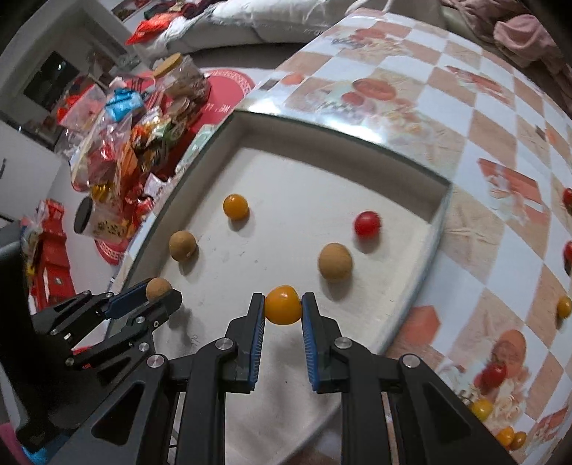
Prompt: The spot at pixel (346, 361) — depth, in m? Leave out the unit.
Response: 0.068

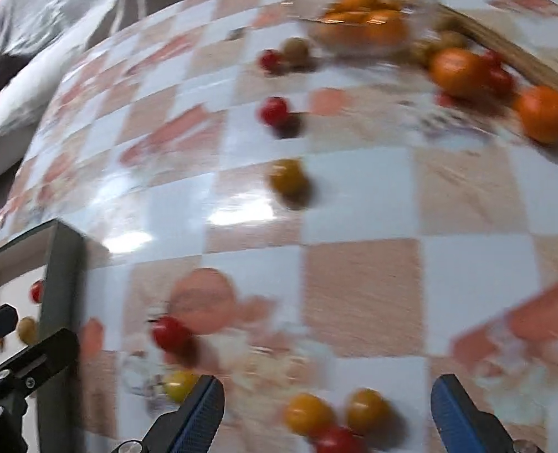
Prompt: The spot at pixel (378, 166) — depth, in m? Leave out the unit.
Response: 0.201

